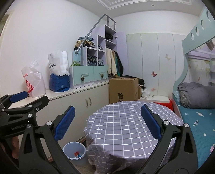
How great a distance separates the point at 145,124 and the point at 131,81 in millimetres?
913

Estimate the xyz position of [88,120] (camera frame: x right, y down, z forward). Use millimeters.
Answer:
(-122, 236, 461)

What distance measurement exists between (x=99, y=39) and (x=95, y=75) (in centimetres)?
77.7

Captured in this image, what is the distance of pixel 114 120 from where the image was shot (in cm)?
44.5

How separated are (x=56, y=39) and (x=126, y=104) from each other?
137.8 centimetres

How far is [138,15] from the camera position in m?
1.52

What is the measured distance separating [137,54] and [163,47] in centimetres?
65.7

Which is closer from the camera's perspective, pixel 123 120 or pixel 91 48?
pixel 123 120

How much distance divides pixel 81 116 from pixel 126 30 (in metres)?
2.12

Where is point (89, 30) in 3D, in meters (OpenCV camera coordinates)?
(-0.416, -1.203, 1.582)

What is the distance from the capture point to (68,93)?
829mm

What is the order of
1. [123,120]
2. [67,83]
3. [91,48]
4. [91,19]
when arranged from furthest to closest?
[91,19] → [91,48] → [67,83] → [123,120]

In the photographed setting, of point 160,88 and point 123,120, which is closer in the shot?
point 123,120

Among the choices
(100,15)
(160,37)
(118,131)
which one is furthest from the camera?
(100,15)

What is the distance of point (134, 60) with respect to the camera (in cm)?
183.5

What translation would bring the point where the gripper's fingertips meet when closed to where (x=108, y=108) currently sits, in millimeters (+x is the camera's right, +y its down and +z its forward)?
(0, 162, 489)

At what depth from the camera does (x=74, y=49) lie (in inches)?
51.45

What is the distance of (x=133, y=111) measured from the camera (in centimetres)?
54.1

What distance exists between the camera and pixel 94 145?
0.921 ft

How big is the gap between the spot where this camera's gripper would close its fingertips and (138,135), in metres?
0.30

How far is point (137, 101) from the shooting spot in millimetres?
714

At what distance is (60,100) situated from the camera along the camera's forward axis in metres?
0.74

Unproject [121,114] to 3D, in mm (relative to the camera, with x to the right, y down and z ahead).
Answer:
(92, 211, 523)

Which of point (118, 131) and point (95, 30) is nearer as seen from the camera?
point (118, 131)

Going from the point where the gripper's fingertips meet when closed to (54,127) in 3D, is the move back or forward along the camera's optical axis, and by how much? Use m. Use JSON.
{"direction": "back", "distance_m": 0.069}

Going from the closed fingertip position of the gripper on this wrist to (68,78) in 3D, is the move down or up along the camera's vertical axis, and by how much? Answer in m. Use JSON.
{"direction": "up", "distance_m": 0.094}

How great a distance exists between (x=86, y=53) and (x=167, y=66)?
5.325 feet
